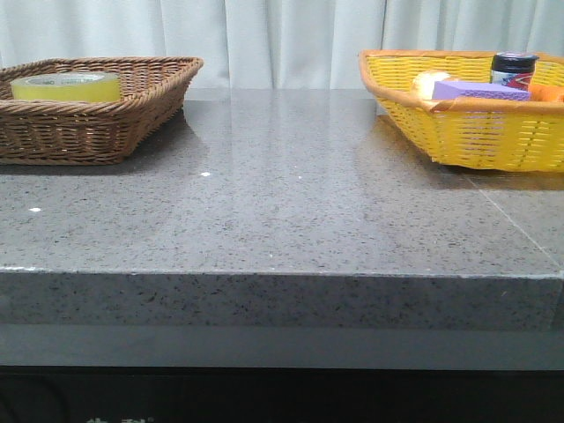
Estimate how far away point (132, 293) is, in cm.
25.7
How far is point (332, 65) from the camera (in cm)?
83.5
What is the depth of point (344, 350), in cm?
29.6
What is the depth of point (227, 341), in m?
0.294
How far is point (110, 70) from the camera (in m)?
0.671
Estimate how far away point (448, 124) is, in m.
0.339
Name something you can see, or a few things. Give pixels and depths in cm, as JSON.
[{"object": "yellow packing tape roll", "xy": [63, 86], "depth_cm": 52.7}, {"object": "brown wicker basket", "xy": [33, 132], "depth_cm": 38.1}, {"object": "round bread roll", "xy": [423, 85], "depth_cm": 58.7}, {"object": "yellow woven plastic basket", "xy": [500, 135], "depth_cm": 34.1}, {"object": "white curtain", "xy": [239, 44], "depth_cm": 79.8}]
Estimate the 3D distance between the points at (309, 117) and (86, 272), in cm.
67.3
